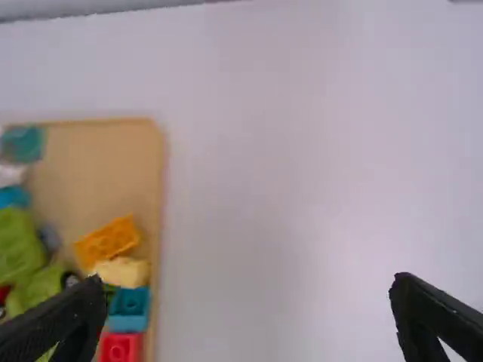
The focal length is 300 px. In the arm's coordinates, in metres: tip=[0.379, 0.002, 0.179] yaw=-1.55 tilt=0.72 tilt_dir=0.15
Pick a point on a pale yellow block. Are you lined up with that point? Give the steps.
Pale yellow block: at (122, 271)
Where the gripper would land if lowered vertically: (274, 271)
Offset right in the image ≈ -0.142 m
Offset up in the image ≈ 0.000 m
Image right, in the arm's axes = (cos(yaw), sin(yaw)) = (cos(-1.55), sin(-1.55)) = (0.021, -1.000)
Image up, in the arm's axes = (-sin(yaw), cos(yaw)) = (1.000, 0.021)
Move = offset right × image right + offset up × image up = -0.142 × (0.021, -1.000) + 0.000 × (1.000, 0.021) = (-0.003, 0.142) m
Goal = tip + move = (0.379, 0.002) + (-0.003, 0.142) = (0.376, 0.144) m
Distance to move = √((-0.003)² + 0.142²) = 0.142 m
Lined up (within 0.02 m)? 0.142 ≥ 0.02, so no
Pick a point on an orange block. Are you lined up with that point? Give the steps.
Orange block: at (106, 241)
Where the gripper would land if lowered vertically: (274, 271)
Offset right in the image ≈ -0.166 m
Offset up in the image ≈ 0.029 m
Image right, in the arm's axes = (cos(yaw), sin(yaw)) = (cos(-1.55), sin(-1.55)) = (0.021, -1.000)
Image up, in the arm's axes = (-sin(yaw), cos(yaw)) = (1.000, 0.021)
Move = offset right × image right + offset up × image up = -0.166 × (0.021, -1.000) + 0.029 × (1.000, 0.021) = (0.026, 0.167) m
Goal = tip + move = (0.379, 0.002) + (0.026, 0.167) = (0.405, 0.169) m
Distance to move = √(0.026² + 0.167²) = 0.169 m
Lined up (within 0.02 m)? 0.169 ≥ 0.02, so no
